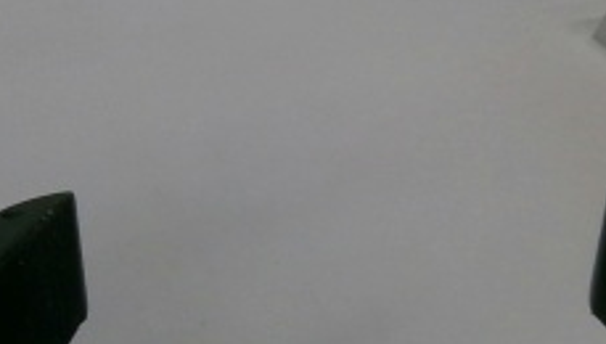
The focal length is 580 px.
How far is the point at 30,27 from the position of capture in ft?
0.918

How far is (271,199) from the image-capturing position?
0.716 ft

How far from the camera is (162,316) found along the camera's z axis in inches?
6.92

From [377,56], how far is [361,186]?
0.099m

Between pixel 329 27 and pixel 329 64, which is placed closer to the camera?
pixel 329 64

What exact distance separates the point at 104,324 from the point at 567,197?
0.618 ft

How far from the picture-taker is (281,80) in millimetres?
275

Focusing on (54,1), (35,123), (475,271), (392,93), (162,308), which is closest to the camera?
(162,308)

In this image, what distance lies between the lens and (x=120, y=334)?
169 millimetres

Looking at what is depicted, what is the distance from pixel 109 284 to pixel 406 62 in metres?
0.191

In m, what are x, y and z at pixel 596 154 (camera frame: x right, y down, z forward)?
(0.134, -0.008, 0.267)

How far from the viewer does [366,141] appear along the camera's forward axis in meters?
0.251

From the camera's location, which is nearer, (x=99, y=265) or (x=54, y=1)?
(x=99, y=265)

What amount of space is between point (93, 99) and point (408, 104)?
0.144 metres

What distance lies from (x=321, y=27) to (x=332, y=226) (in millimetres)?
143

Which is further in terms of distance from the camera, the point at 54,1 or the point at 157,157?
the point at 54,1

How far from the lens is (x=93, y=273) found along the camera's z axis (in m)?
0.183

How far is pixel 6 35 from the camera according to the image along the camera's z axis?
0.272 m

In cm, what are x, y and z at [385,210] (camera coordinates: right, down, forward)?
(3.1, 1.5, 22.3)

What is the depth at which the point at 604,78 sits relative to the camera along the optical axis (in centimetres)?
32.0

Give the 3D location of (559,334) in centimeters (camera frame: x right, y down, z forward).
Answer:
(8.4, 5.4, 19.2)

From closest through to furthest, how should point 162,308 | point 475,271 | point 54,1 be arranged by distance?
point 162,308 < point 475,271 < point 54,1

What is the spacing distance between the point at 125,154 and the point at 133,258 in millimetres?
51
